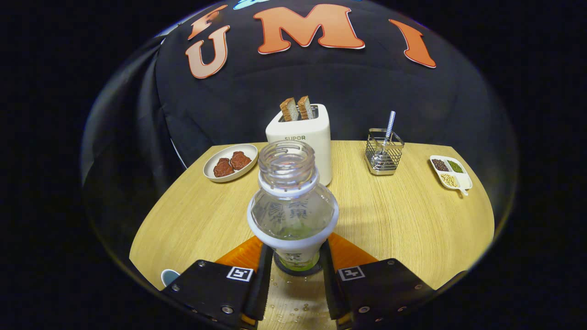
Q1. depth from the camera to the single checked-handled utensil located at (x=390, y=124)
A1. Approx. 32.6 cm

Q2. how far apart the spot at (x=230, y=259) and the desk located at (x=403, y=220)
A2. Approx. 29.9 cm

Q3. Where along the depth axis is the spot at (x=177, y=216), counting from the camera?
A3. Approx. 32.4 cm

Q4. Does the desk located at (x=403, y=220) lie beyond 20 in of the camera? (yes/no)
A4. No

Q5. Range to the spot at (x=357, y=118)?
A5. Approx. 47.2 cm

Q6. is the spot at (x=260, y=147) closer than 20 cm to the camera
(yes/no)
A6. No

